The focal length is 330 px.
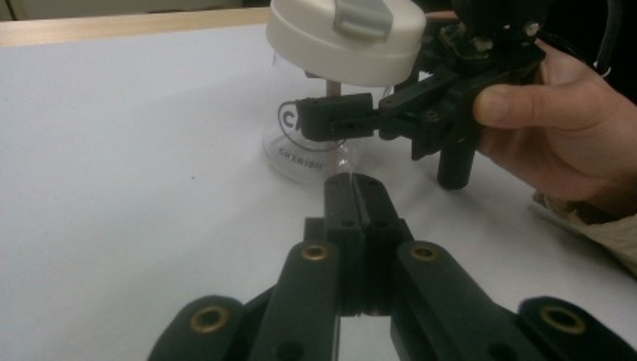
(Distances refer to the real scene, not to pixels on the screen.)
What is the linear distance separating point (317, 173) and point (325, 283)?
5.75 inches

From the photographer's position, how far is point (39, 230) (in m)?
0.158

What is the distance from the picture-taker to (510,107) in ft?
0.483

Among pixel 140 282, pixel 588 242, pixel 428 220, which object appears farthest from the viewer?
pixel 588 242

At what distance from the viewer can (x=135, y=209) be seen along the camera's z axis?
0.587ft

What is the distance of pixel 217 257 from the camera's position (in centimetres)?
16.9

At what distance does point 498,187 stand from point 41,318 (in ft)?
1.008

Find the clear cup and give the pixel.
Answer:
(307,143)

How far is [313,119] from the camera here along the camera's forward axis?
16.1 cm

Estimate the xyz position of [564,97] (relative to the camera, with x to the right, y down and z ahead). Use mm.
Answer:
(117, -39, 153)

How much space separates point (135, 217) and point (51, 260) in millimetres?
40

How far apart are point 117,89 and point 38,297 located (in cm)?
17.0

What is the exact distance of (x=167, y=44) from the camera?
32.1 cm

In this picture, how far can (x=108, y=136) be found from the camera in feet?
0.704

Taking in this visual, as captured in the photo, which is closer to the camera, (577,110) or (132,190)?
(577,110)

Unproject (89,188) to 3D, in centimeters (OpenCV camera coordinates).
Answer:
(-12.8, 0.5, 18.2)

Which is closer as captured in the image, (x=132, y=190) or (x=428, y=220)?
(x=132, y=190)

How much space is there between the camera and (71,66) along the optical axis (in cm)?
25.9
